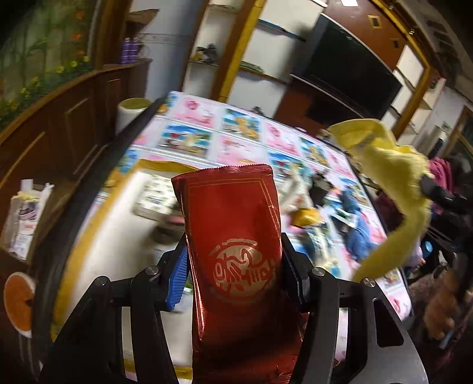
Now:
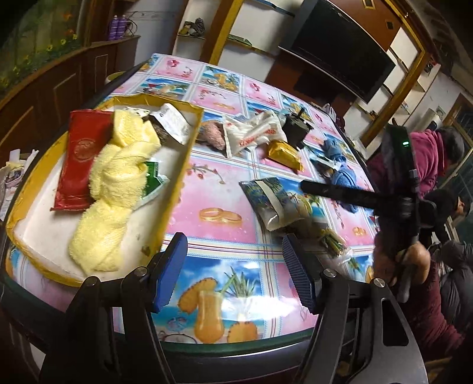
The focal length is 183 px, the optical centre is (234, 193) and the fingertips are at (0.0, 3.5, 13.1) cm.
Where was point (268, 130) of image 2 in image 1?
[296, 199]
